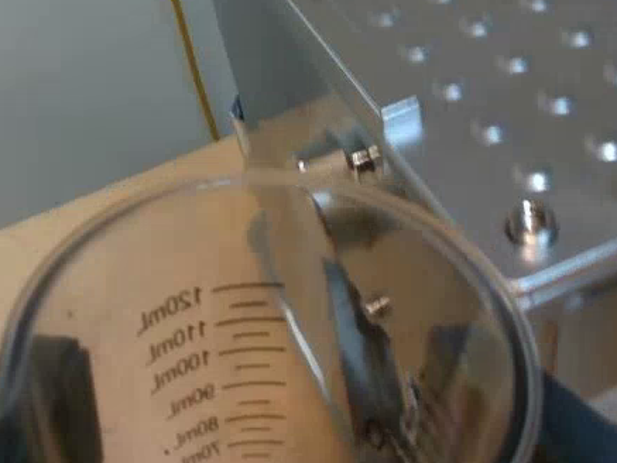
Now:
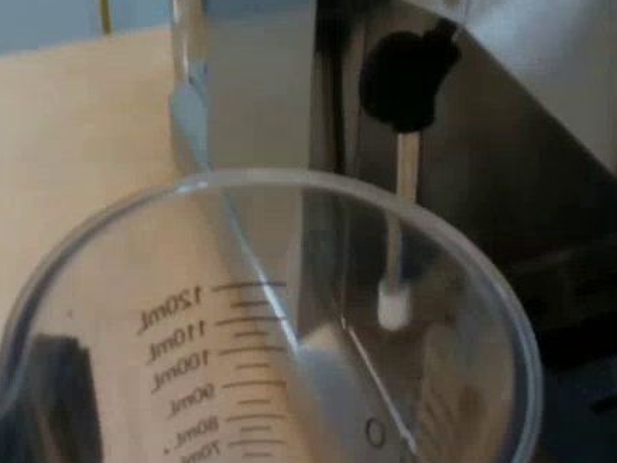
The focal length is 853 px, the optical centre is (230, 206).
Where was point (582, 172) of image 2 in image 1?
hidden
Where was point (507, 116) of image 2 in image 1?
hidden
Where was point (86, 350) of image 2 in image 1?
moved
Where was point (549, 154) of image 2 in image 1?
hidden
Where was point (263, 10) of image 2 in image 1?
hidden
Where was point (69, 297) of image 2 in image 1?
moved
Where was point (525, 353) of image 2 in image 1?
on the gripper
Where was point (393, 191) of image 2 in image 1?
hidden
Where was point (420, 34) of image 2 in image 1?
hidden
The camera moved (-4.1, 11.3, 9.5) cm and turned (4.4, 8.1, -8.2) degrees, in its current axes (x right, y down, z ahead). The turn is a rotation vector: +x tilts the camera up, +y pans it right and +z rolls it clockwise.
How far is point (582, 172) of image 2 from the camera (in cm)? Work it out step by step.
Match in image 1: hidden, so can't triangulate
Depth by eye ≈ 33.2 cm
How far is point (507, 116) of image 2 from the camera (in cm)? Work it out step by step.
Match in image 1: hidden, so can't triangulate
Depth by eye ≈ 29.1 cm
